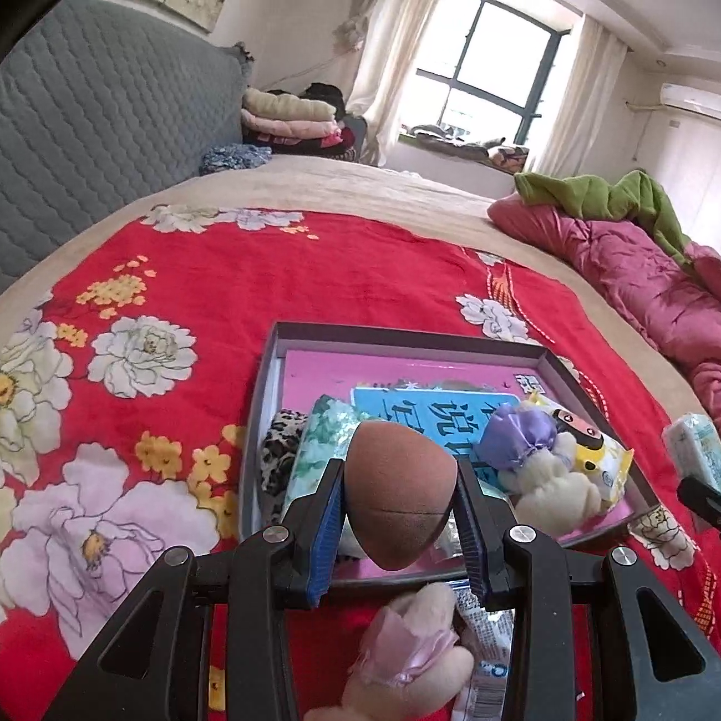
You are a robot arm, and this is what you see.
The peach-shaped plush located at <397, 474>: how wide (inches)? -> approx. 1.2 inches
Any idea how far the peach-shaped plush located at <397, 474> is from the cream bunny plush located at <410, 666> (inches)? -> approx. 3.4 inches
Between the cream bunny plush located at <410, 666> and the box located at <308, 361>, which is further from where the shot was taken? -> the box
